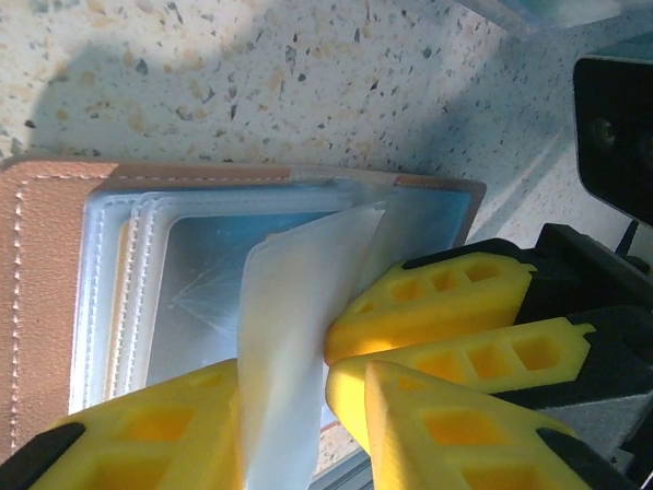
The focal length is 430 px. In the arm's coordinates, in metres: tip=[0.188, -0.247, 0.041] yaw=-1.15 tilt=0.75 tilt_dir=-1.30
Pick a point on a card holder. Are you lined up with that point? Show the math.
Card holder: pixel (44, 213)
Where the gripper would land if it went straight down: (275, 351)
Offset right in the picture ≈ -0.032 m
Offset up in the picture ≈ 0.044 m
Picture right, in the arm's axes = (cos(yaw), sin(yaw)) = (cos(-1.15), sin(-1.15)) = (0.408, -0.913)
Picture up, in the arm's axes = (-sin(yaw), cos(yaw)) = (0.913, 0.408)
Move = offset right × picture right + offset up × picture up = -0.032 × (0.408, -0.913) + 0.044 × (0.913, 0.408) = (0.027, 0.047) m
Goal = tip + move = (0.188, -0.247) + (0.027, 0.047) = (0.215, -0.200) m
Length of the move = √(0.027² + 0.047²) = 0.054 m
Lined up (within 0.02 m)? 0.054 ≥ 0.02, so no
